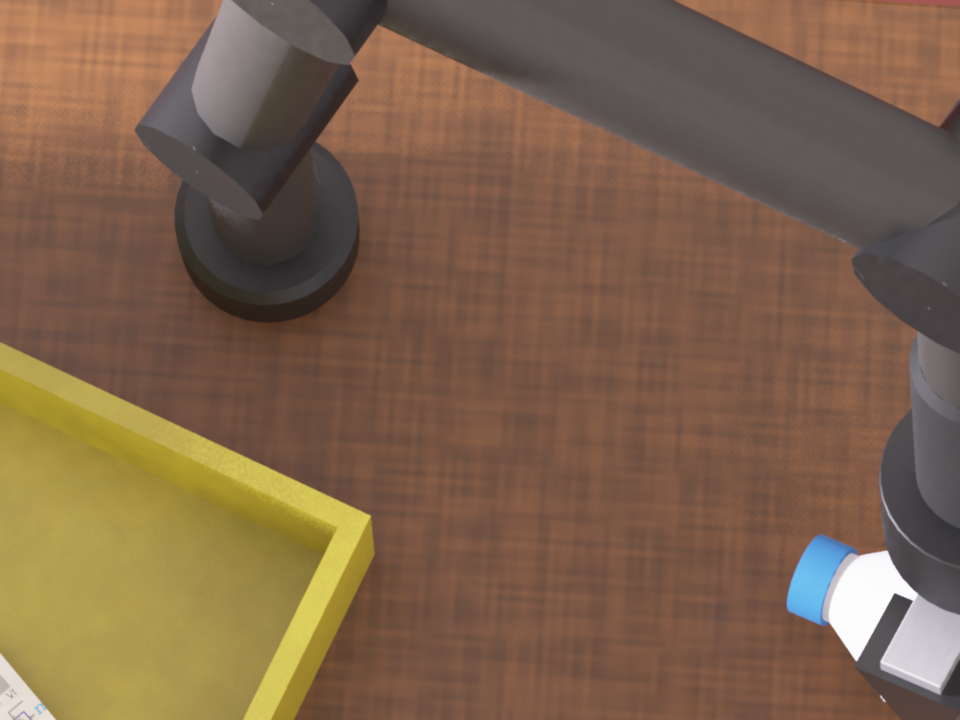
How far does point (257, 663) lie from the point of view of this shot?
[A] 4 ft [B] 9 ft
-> [A]
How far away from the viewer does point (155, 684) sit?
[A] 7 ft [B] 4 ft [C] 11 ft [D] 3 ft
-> [B]
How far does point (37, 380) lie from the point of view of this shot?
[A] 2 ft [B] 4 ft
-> [B]
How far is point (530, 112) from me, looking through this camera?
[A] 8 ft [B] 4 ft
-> [B]
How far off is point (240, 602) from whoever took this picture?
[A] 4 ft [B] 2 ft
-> [A]
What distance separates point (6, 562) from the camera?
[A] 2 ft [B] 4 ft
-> [B]
